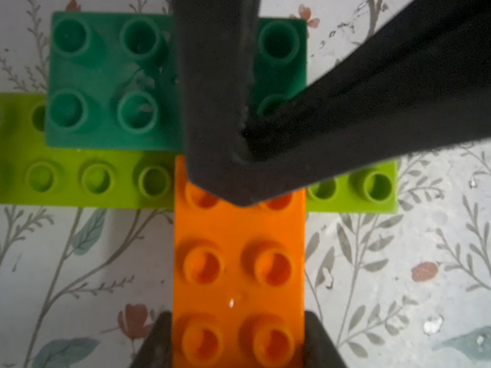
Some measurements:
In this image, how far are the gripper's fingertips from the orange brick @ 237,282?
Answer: About 26 mm straight-line.
